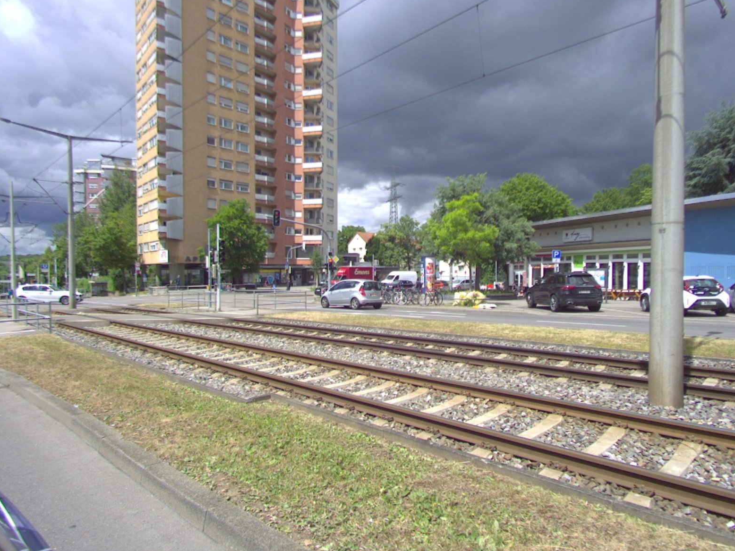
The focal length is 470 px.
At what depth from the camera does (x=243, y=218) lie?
177 ft

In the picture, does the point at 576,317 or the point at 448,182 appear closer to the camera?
the point at 576,317

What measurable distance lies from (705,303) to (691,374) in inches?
464

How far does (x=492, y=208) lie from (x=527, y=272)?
9.47 meters

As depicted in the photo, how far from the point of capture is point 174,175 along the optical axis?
6065 cm

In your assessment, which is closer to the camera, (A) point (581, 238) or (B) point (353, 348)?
(B) point (353, 348)

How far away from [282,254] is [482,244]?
5166cm

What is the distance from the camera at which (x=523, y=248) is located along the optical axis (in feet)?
110

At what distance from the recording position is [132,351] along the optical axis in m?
11.2

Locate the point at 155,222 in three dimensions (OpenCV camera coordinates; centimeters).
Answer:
(-2865, -698, 6446)

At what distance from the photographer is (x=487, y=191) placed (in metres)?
36.6

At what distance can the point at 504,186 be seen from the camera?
57.8 meters

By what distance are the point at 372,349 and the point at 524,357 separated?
3262mm

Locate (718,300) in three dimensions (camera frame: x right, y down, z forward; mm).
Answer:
(12685, 882, 16779)

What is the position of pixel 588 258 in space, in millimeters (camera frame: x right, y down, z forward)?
(16849, -1221, 35569)

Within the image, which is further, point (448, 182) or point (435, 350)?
point (448, 182)

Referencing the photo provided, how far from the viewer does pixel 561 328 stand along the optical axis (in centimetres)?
1372

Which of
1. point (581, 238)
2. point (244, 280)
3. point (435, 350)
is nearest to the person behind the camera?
point (435, 350)

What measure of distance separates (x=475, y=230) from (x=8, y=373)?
21.7 meters

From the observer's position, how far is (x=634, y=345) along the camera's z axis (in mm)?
9416

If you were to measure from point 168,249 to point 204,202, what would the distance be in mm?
7799

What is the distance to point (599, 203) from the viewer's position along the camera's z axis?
69136 mm

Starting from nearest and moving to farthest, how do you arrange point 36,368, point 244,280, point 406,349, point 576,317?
1. point 36,368
2. point 406,349
3. point 576,317
4. point 244,280
